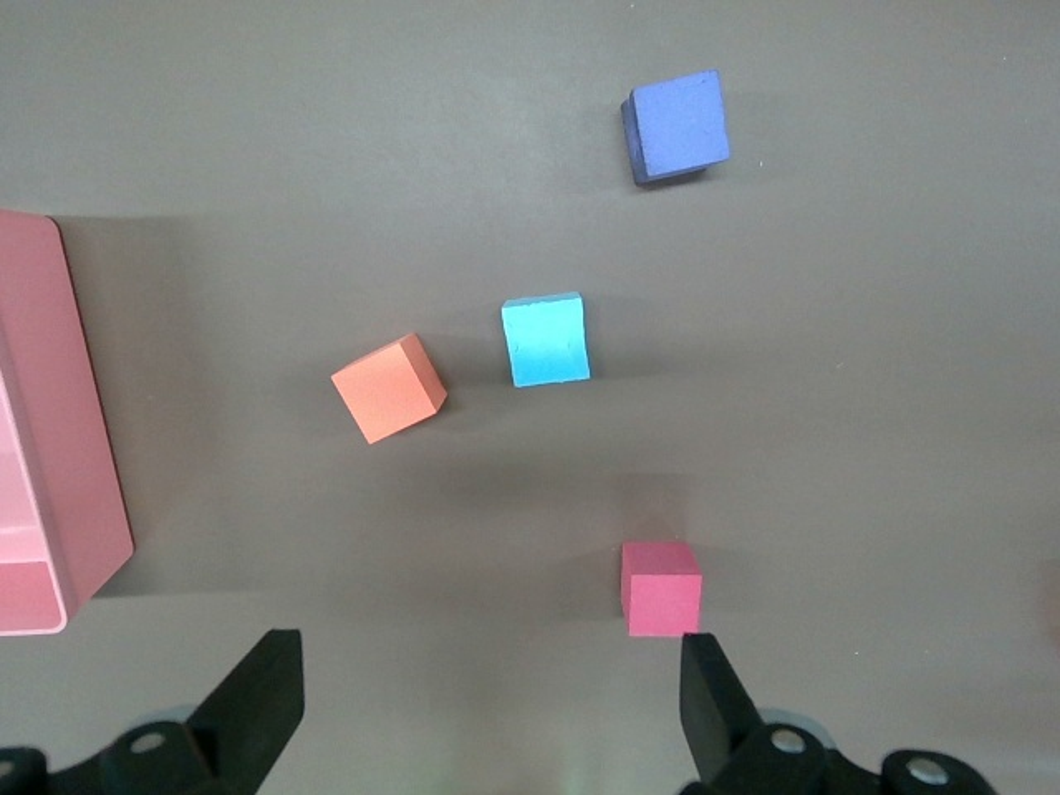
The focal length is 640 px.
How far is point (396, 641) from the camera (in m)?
0.612
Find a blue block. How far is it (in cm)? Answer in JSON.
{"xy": [671, 116], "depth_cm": 43.7}
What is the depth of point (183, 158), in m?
0.499
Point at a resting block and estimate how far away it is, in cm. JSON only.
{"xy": [391, 388], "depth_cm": 48.4}
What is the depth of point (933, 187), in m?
0.503
